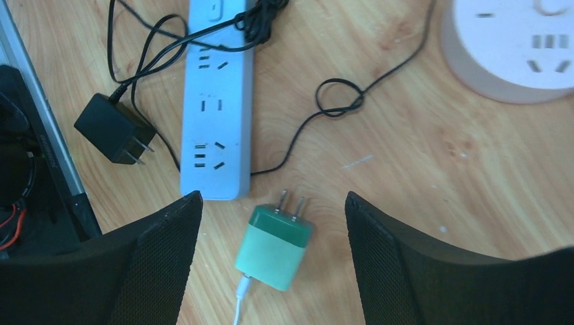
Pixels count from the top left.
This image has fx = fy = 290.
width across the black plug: 39 millimetres
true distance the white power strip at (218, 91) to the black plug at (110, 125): 93 millimetres
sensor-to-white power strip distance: 201 millimetres
